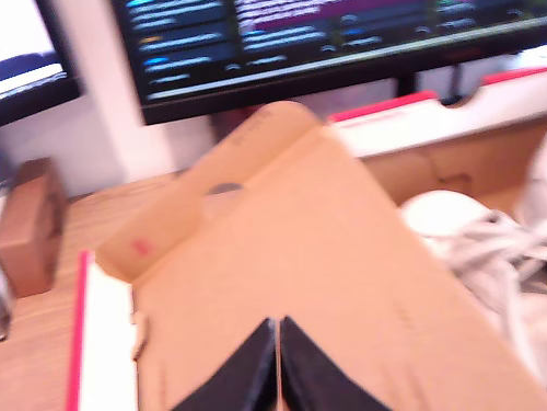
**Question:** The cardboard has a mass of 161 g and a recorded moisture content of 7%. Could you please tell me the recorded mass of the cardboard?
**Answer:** The recorded mass of the cardboard is 161 g.

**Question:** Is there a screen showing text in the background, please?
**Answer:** Yes, there is.

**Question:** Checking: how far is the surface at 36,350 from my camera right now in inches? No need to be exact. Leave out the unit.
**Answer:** 14

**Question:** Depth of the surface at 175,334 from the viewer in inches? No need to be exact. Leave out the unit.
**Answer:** 13

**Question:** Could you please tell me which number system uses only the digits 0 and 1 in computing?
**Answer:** The binary system

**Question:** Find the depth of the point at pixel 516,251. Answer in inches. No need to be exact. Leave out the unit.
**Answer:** 10

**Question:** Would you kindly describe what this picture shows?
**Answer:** A blurry view shows an open cardboard box on a wooden surface, with a monitor displaying text behind it, some pale cords or fabric-like material to the right, and dark gripper tips at the bottom.

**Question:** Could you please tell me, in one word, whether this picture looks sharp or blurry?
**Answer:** Blurry

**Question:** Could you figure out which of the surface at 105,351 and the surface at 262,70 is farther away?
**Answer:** surface at 262,70

